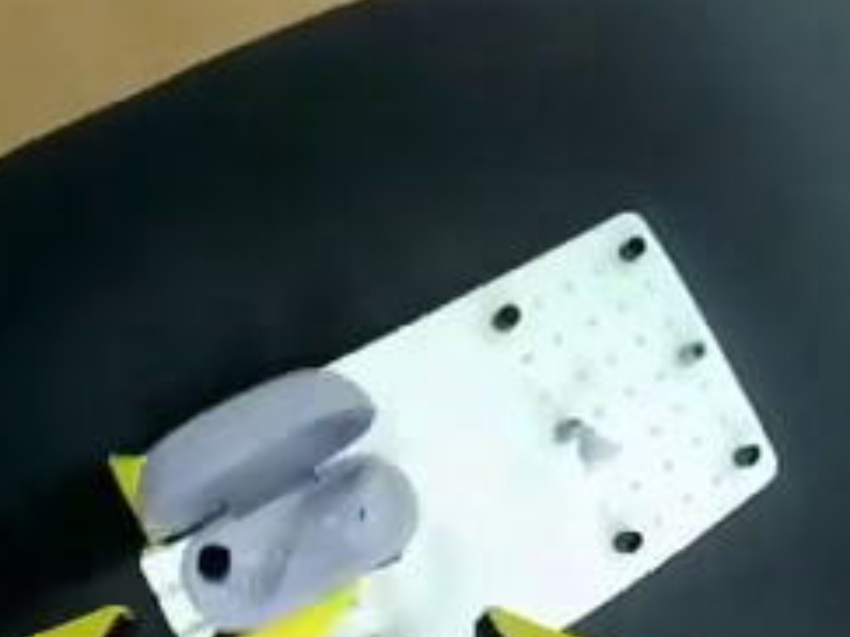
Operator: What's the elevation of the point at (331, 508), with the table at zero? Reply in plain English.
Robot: Measured up from the table, the point at (331, 508) is at 18.9 centimetres.
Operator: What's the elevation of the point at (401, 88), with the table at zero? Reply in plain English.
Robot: The point at (401, 88) is 0.0 centimetres above the table.
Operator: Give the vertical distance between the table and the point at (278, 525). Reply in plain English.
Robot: The point at (278, 525) is 18.9 centimetres above the table.
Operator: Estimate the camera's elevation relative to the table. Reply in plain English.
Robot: The camera is 33.6 centimetres above the table.
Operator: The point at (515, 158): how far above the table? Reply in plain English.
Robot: The point at (515, 158) is 0.0 centimetres above the table.
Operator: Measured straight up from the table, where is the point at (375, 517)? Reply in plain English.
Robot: Measured up from the table, the point at (375, 517) is at 18.8 centimetres.
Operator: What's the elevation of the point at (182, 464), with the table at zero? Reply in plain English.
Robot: Relative to the table, the height of the point at (182, 464) is 20.2 centimetres.
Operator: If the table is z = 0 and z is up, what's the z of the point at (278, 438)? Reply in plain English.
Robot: Measured up from the table, the point at (278, 438) is at 20.1 centimetres.
